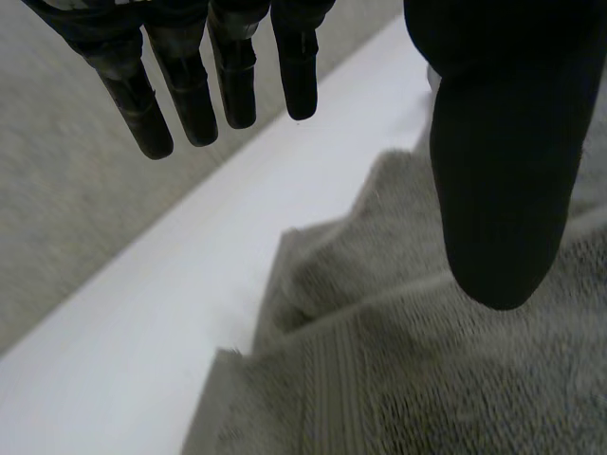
What's the distance from my viewpoint to the spot at pixel (140,251) (centimetres)? Digits only.
58.1
Distance of the spot at pixel (27,280) from the lens (centimetres)? Digits only.
54.8
What's the depth of the spot at pixel (402,88) in this frame (centimetres)? Digits only.
57.0
Is the spot at pixel (229,176) more than 30 cm from where the picture was taken?
Yes.
distance camera the spot at pixel (370,137)
Give it in centimetres. Digits only.
51.3
So is the spot at pixel (230,217) further from the camera than 67 cm, would you say?
No.
